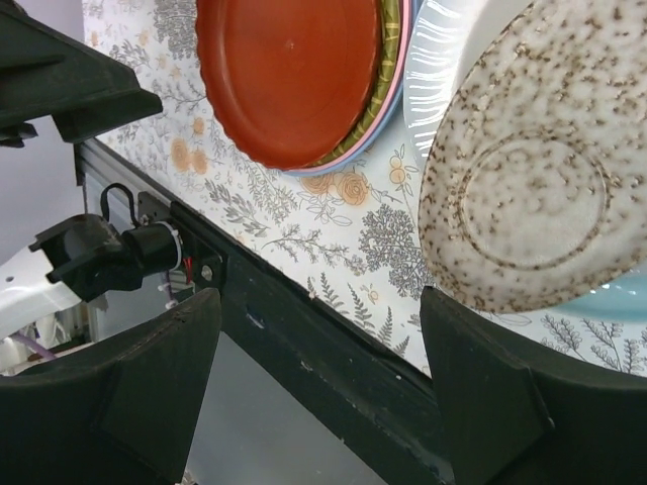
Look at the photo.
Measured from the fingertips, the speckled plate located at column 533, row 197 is 4.7 in away.
